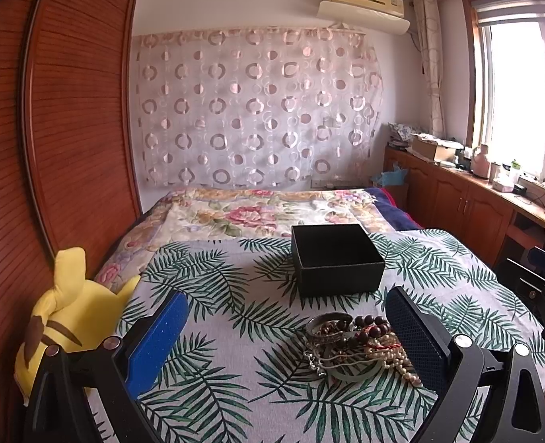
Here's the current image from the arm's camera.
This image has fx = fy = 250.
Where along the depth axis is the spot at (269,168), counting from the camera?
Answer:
roughly 2.22 meters
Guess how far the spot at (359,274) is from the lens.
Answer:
roughly 0.33 meters
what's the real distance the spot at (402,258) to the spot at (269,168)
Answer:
roughly 1.89 meters
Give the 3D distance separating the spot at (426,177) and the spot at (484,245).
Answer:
roughly 0.74 meters
